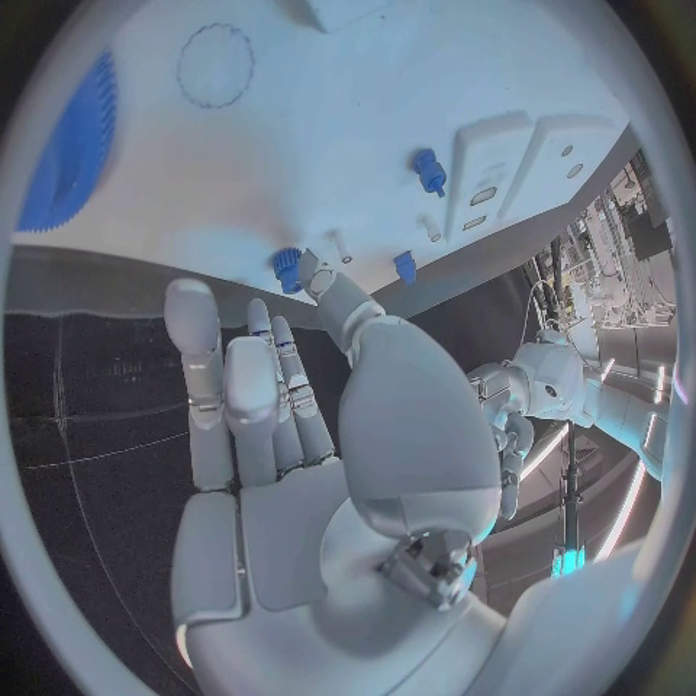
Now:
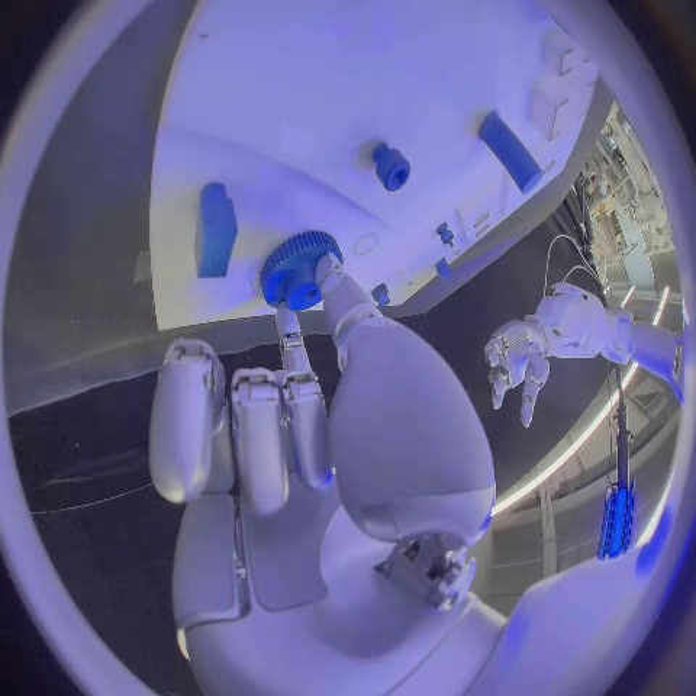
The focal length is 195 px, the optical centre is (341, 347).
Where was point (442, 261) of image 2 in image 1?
[407, 256]
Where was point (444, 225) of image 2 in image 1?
[431, 153]
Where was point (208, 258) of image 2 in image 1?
moved
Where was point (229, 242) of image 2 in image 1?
moved
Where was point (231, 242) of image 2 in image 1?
moved
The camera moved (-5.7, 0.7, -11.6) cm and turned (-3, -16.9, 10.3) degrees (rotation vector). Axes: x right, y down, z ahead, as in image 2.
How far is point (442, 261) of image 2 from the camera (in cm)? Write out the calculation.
In image 1: (407, 256)
Lens distortion: too large to triangulate
Estimated depth ≈ 27.1 cm
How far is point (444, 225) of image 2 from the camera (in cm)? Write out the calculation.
In image 1: (431, 153)
Lens distortion: too large to triangulate
Estimated depth ≈ 17.6 cm
